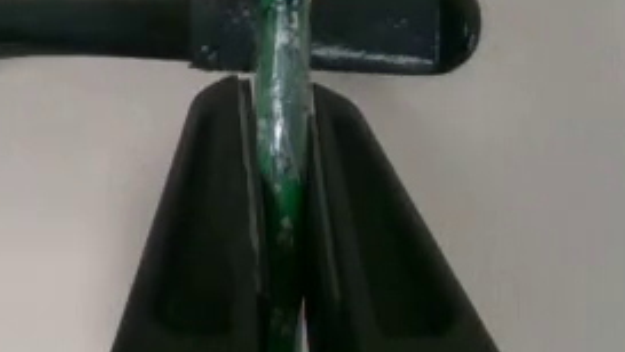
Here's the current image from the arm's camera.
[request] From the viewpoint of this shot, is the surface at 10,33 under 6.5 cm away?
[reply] nope
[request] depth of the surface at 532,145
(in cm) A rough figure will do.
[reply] 18 cm
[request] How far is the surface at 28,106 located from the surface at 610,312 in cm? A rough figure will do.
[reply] 15 cm
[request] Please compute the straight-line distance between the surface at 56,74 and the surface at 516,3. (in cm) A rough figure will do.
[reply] 11 cm
